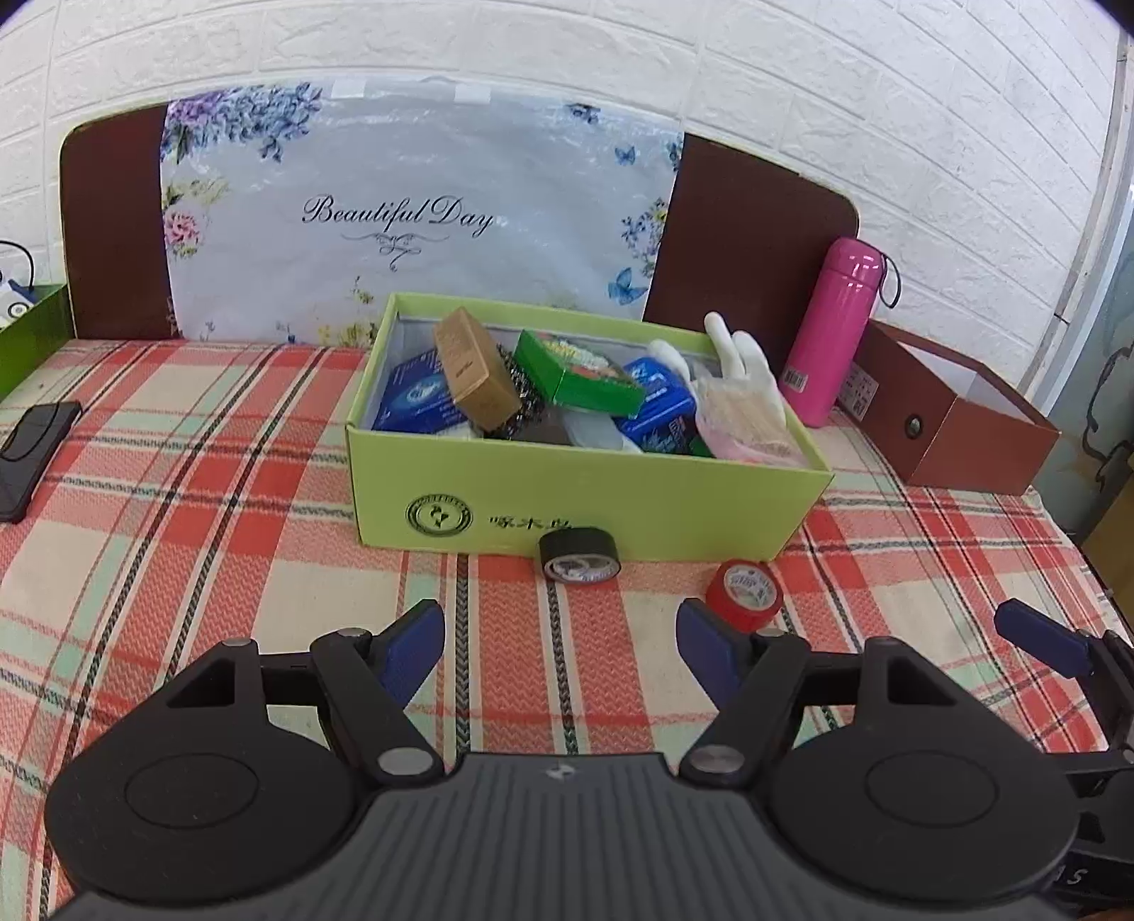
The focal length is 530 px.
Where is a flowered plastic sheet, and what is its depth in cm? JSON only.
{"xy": [309, 202], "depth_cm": 38.2}
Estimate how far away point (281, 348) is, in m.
0.45
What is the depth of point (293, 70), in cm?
31.7
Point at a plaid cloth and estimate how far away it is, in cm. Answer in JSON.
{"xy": [191, 516], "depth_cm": 27.6}
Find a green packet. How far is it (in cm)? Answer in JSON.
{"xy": [573, 375], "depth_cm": 27.7}
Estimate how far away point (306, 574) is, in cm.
26.8
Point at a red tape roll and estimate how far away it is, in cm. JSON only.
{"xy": [745, 593], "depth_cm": 29.9}
